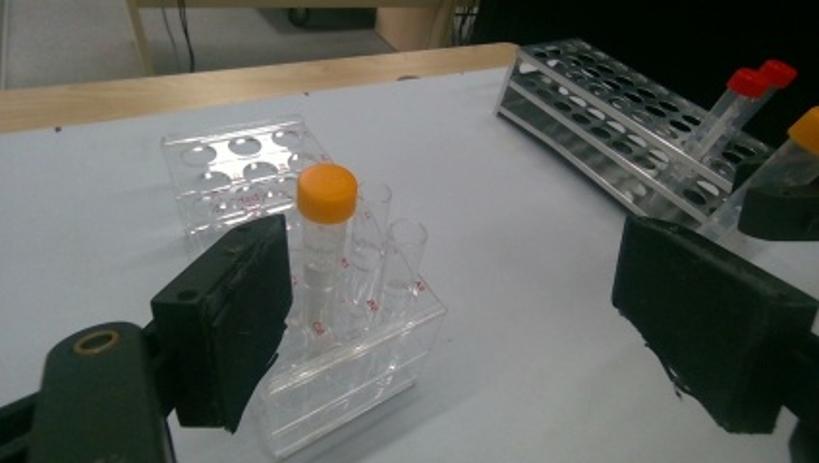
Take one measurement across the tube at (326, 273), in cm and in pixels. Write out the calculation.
Real size ≈ 6.9 cm
Edges: (326, 164), (326, 348)
Size in the image = 348 - 164 = 184 px
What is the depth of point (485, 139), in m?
0.41
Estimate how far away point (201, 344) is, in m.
0.06
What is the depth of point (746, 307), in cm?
6.6
